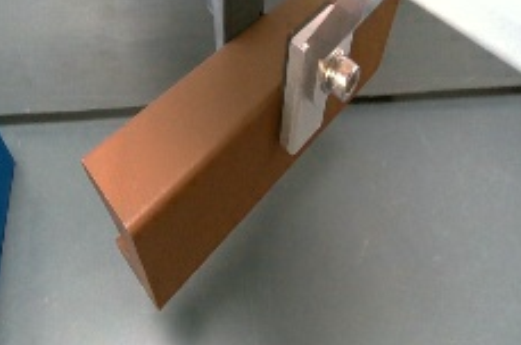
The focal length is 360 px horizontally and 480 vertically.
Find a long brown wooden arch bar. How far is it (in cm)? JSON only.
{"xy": [174, 180], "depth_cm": 11.7}
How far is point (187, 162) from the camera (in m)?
0.12
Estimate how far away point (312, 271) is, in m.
0.21
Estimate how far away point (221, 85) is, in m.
0.14
